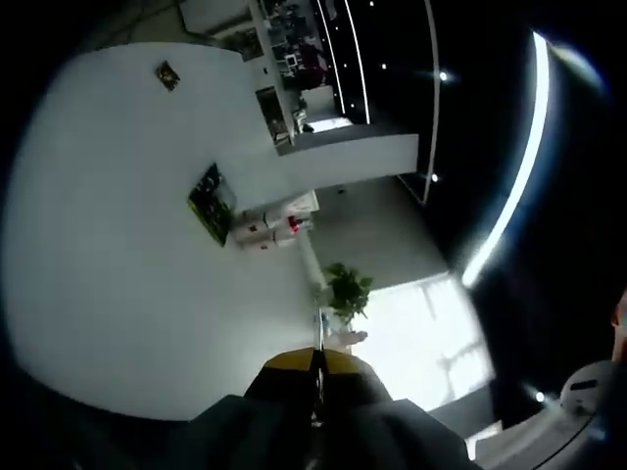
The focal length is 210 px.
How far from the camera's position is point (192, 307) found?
240 millimetres

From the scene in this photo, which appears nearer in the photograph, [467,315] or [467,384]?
[467,384]

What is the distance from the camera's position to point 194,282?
0.259 meters

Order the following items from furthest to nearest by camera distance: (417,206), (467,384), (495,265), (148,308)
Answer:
(417,206), (495,265), (467,384), (148,308)

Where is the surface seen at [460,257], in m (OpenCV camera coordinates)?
(2.141, 0.009, 2.651)

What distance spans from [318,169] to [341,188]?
1040 millimetres

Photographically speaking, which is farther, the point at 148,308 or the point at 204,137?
the point at 204,137

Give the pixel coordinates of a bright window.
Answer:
(431,343)

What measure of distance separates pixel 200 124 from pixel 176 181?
0.171 meters

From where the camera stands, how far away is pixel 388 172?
284.0cm

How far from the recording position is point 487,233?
6.870 ft

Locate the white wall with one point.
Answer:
[118, 245]

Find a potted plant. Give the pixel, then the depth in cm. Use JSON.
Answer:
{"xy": [345, 291], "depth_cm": 120.9}

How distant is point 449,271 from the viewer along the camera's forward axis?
2.567 meters

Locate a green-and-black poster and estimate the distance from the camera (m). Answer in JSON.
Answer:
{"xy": [212, 203], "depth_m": 0.337}

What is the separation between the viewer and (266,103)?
8.324 feet

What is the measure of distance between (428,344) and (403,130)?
2.937 m

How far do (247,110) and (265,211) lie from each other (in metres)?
0.566

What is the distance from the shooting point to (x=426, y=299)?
2451mm

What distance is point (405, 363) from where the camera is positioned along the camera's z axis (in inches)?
81.96

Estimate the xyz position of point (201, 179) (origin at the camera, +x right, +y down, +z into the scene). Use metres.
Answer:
(-0.214, -0.137, 0.309)
